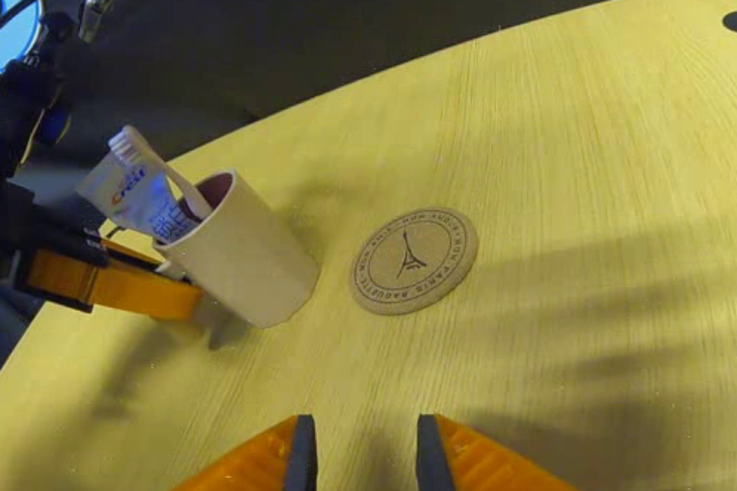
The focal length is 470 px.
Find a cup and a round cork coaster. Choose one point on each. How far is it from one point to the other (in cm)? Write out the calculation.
Cup: at (258, 269), depth ~ 30.3 cm
Round cork coaster: at (413, 259), depth ~ 29.9 cm
Difference across the image ~ 10.0 cm
Depth difference = 30.3 - 29.9 = 0.4 cm
Straight-line distance = sqrt(difference across the image**2 + depth difference**2) = sqrt(10.0**2 + 0.4**2) = 10.0 cm
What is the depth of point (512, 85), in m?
0.391
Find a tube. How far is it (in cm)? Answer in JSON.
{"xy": [132, 188], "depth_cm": 27.6}
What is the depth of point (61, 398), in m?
0.417
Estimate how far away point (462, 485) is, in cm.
10.0
